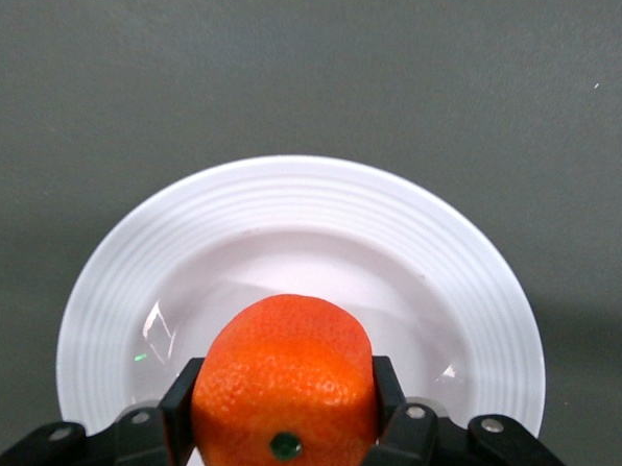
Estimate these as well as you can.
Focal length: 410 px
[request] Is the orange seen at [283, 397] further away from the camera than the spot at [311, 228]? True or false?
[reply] False.
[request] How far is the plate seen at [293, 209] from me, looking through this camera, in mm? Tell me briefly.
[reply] Somewhere near 170 mm.
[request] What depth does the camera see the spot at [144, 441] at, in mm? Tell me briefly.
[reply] Its depth is about 100 mm.
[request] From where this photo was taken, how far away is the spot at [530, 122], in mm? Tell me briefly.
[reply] I'd estimate 188 mm.
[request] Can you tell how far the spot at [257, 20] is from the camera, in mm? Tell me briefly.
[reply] I'd say 186 mm.
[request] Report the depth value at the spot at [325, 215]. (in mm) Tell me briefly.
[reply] About 171 mm from the camera.
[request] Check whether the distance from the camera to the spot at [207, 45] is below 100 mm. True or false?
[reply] False.
